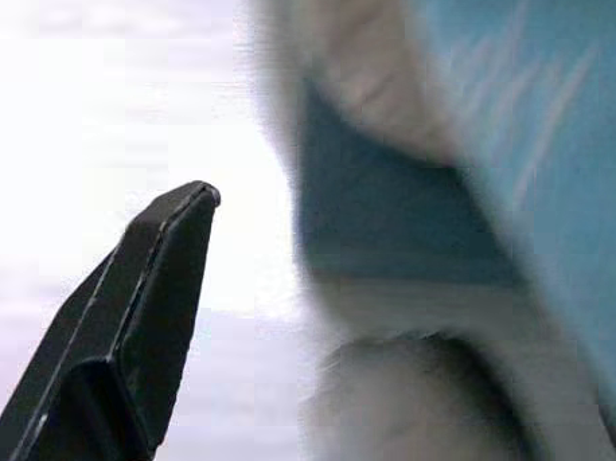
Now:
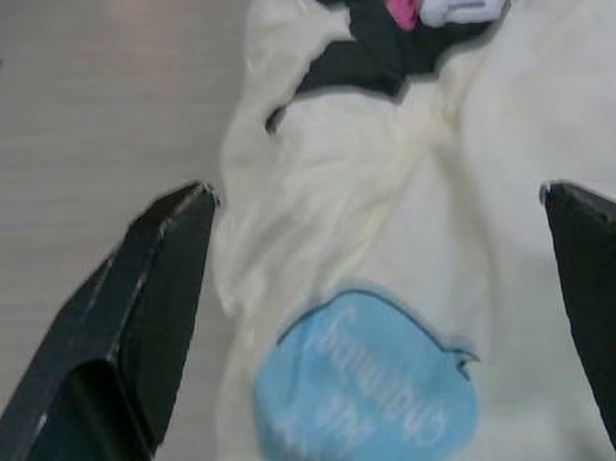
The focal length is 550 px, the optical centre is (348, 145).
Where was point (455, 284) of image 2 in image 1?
out of view
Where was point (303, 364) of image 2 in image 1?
out of view
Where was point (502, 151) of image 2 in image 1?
out of view
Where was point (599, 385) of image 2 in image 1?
on the gripper
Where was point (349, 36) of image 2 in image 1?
out of view
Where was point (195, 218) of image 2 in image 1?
on the gripper
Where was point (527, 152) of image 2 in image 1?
out of view
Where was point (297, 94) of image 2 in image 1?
out of view
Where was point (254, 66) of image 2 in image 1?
out of view
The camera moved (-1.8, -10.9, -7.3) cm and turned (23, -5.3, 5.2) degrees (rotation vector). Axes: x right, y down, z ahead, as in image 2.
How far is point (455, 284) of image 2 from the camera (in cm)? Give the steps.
Same point in image 1: out of view, so can't triangulate
Estimated depth ≈ 21.4 cm
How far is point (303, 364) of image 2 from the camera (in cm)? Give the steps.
Same point in image 1: out of view, so can't triangulate
Estimated depth ≈ 21.3 cm
